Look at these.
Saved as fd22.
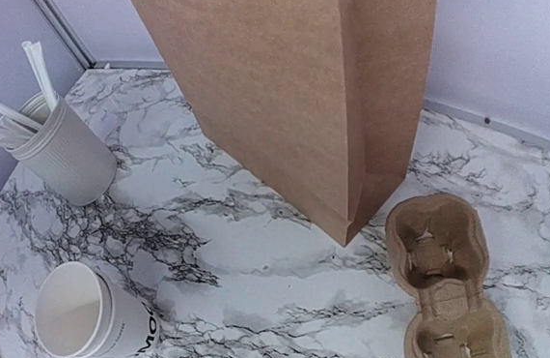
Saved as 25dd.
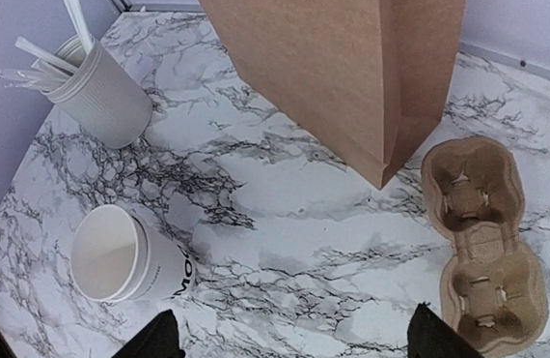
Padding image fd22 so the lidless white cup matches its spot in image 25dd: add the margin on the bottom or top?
bottom

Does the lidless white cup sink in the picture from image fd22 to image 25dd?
no

